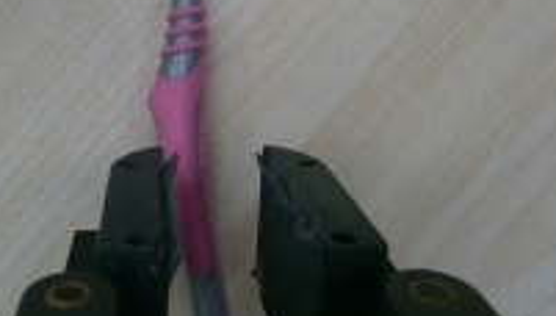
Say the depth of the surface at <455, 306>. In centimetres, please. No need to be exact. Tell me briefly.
In camera coordinates, the surface at <455, 306> has a depth of 7 centimetres.
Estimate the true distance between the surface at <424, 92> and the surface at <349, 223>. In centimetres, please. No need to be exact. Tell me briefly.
The surface at <424, 92> and the surface at <349, 223> sit about 6 centimetres from each other.
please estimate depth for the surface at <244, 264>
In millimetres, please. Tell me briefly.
The surface at <244, 264> sits 105 millimetres from the camera.
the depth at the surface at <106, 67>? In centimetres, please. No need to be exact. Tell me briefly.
The camera is separated from the surface at <106, 67> by 12 centimetres.
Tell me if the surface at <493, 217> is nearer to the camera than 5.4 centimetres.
no
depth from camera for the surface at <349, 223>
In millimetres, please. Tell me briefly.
The surface at <349, 223> lies at roughly 79 millimetres from the camera.
